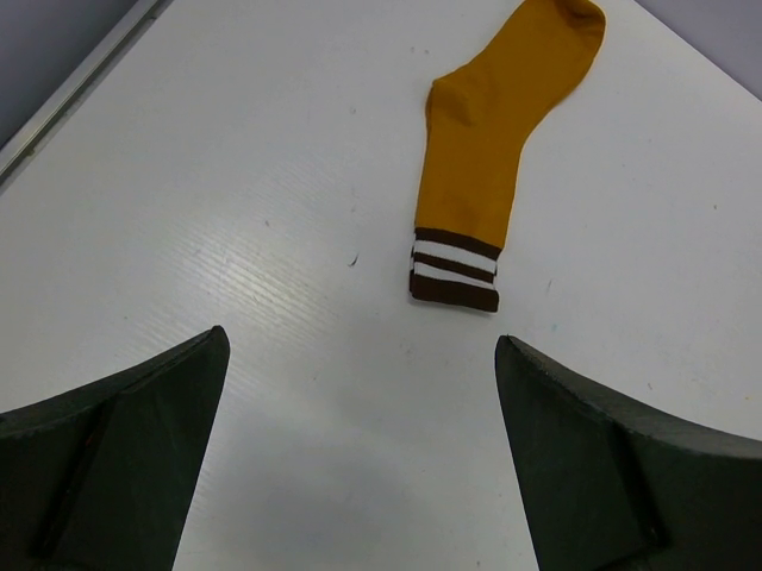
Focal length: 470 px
What's the sideways correction so the jaws line up with the orange sock located at <494, 143>, in inches?
3.9 inches to the right
How much approach distance remains between the fingertips and the orange sock located at <494, 143>, in inches?
roughly 10.2 inches
